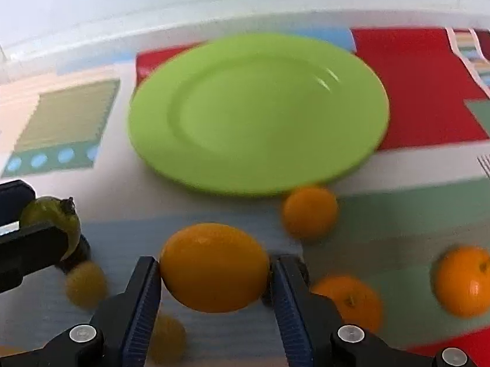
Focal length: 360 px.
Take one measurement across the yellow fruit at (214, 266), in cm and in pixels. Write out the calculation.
True size: about 3.1 cm
Edges: (214, 223), (214, 312)
Size in the image = 312 - 223 = 89 px
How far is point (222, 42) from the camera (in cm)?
36.6
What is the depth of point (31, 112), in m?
0.38
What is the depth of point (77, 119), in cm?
34.6
